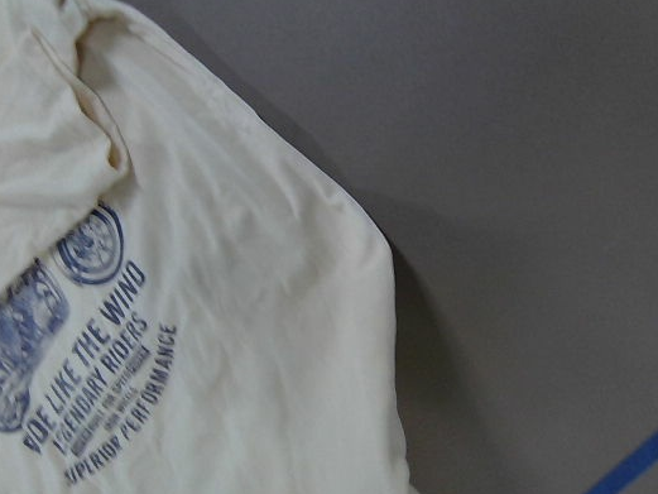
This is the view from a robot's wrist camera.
Q1. Tell me the distance from the camera to the spot at [536, 229].
A1. Approximately 27 centimeters

Q2. Which of these is closer to the viewer: the spot at [118, 490] or the spot at [592, 297]?
A2. The spot at [592, 297]

Q3. Quick one: depth of the spot at [517, 488]?
A3. Approximately 29 centimeters

Q4. what is distance between the spot at [486, 150] and the spot at [469, 86]
A4. Approximately 3 centimeters

Q5. Can you measure the spot at [517, 488] to the spot at [118, 490]?
A5. Approximately 23 centimeters

Q6. Can you tell how far the spot at [486, 150] is from the camera?
A6. Approximately 28 centimeters

Q7. Checking: how far is the spot at [536, 229] from the spot at [215, 133]?
A7. Approximately 17 centimeters

Q8. Less than 68 centimeters from the camera: is that where the spot at [215, 133] is? (Y/N)
A8. Y

